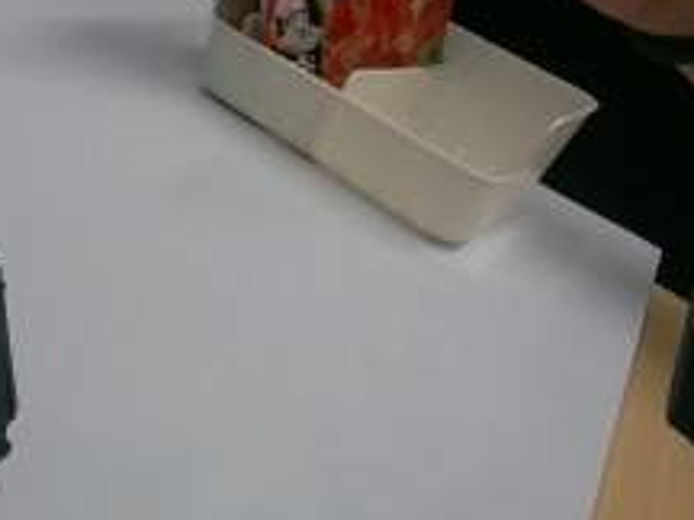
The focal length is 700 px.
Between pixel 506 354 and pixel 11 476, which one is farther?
pixel 506 354

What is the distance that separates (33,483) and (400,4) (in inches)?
14.49

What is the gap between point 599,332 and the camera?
1.360 feet

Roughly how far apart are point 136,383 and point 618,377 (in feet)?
0.848

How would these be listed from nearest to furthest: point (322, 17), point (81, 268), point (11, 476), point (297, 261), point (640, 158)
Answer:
point (11, 476), point (81, 268), point (297, 261), point (322, 17), point (640, 158)

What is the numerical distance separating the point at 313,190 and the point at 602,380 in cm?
18.7

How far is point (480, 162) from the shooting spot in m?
0.514

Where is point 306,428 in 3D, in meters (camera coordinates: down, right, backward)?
(0.061, -0.015, -0.252)

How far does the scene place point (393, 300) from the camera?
0.349 m

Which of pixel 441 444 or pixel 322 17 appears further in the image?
pixel 322 17

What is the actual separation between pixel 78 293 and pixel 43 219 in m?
0.048

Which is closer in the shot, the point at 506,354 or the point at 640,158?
the point at 506,354

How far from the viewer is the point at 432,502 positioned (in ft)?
0.813

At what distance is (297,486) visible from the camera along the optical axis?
22.8 cm

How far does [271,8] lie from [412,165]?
13.4 centimetres

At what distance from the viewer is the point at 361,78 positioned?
0.436 meters

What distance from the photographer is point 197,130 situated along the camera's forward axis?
0.419 meters

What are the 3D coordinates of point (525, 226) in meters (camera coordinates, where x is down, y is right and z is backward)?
(-0.023, 0.123, -0.502)

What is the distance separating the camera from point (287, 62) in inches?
16.55

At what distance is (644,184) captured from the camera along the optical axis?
2.239ft

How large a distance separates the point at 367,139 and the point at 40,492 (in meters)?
0.279

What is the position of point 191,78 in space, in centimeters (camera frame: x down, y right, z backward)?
(-12.7, -11.0, -48.2)

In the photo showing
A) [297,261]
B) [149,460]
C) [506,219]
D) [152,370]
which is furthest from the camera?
[506,219]
